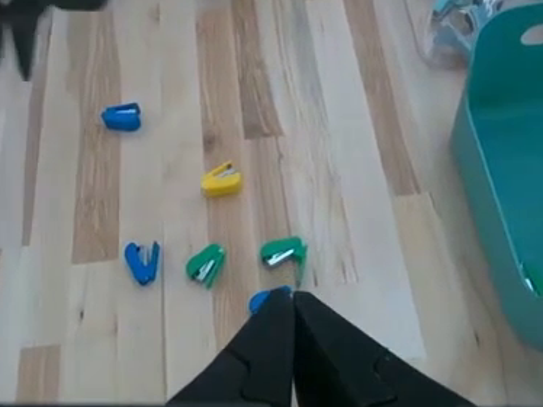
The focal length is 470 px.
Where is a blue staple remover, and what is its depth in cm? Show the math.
Pixel: (122, 115)
Opposite edges: (102, 117), (140, 117)
Apparent span = 140 − 102 = 38 px
Physical span ≈ 4.0 cm
Distance from the camera = focal length × physical span ÷ apparent span = 470 × 4.0 ÷ 38 = 49.5 cm
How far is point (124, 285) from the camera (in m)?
0.437
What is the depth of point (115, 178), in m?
0.482
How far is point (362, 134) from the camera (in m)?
0.477
